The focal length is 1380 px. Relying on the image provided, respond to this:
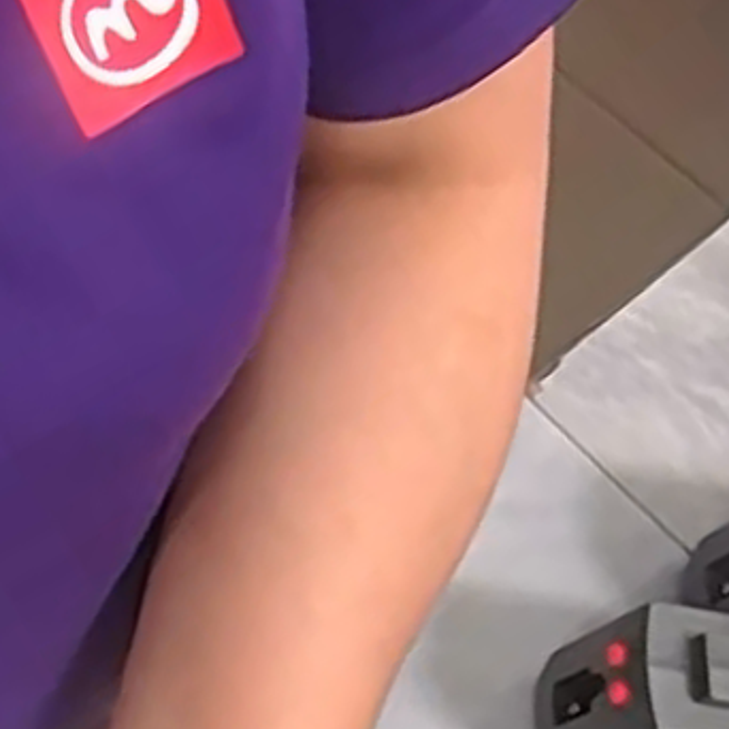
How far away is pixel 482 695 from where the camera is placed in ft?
1.581

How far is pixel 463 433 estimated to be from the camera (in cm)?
31.7

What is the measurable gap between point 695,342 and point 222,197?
0.355 m

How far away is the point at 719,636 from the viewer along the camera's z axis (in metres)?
0.414

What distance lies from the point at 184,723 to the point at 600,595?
23.5cm

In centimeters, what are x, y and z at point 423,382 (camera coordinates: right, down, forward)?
(1.3, 0.4, 30.8)

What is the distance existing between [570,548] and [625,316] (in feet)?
0.330

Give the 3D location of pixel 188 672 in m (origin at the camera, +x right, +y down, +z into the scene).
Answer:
(-0.040, 0.069, 0.307)

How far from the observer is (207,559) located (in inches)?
12.34

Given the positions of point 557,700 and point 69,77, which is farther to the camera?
point 557,700

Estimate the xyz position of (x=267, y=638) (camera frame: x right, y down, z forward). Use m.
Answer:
(-0.021, 0.061, 0.302)

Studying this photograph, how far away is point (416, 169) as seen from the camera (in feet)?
1.026

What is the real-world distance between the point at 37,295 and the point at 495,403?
13.4 centimetres

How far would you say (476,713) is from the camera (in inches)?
18.84

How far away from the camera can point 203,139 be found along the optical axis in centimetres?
22.0

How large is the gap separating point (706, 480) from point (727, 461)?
0.44 inches

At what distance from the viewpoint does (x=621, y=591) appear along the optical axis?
1.650 feet

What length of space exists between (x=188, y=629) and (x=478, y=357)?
91mm

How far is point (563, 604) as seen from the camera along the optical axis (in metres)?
0.499
